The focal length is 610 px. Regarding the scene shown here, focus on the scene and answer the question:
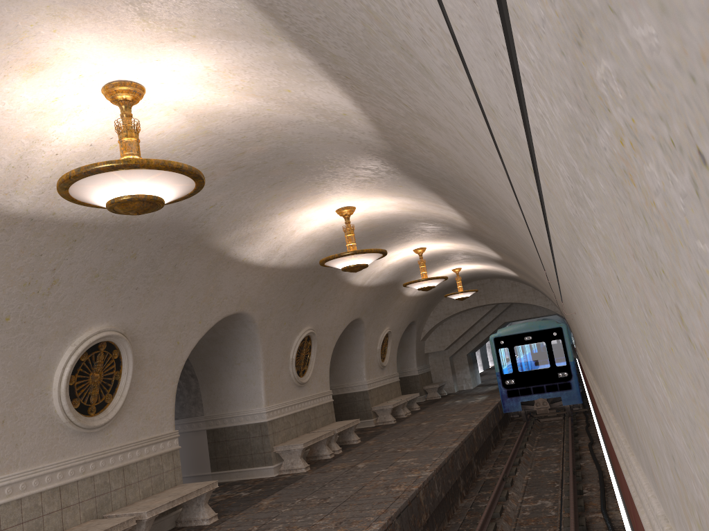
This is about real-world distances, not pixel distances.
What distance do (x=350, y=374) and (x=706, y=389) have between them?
16772 millimetres

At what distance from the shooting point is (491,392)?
21.5 metres

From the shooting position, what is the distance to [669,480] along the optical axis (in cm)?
122

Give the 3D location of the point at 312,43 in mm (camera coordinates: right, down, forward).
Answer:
(-219, -1162, 3205)

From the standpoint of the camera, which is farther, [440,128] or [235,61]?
[235,61]

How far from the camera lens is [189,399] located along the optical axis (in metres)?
11.7

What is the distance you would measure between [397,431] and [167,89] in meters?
11.7

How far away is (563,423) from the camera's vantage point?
19287 mm

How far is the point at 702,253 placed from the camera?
34 centimetres

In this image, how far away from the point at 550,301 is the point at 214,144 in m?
18.1

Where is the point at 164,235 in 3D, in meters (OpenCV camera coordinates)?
(-2.21, -0.35, 7.14)

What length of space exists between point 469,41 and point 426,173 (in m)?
5.07

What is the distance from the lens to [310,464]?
11760 millimetres

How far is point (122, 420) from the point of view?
7660mm

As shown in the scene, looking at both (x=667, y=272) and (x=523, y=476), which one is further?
(x=523, y=476)

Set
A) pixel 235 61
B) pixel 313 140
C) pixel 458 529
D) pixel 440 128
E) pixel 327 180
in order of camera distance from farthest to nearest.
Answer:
1. pixel 458 529
2. pixel 327 180
3. pixel 313 140
4. pixel 235 61
5. pixel 440 128

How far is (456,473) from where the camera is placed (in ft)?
34.9

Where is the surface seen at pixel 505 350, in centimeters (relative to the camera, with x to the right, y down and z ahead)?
(431, 244, 1750)

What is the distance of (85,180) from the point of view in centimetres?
407

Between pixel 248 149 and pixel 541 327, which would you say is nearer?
pixel 248 149

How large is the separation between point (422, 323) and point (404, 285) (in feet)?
31.1

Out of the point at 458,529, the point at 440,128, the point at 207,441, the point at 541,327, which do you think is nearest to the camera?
the point at 440,128

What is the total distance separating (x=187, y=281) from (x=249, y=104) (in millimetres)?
3855
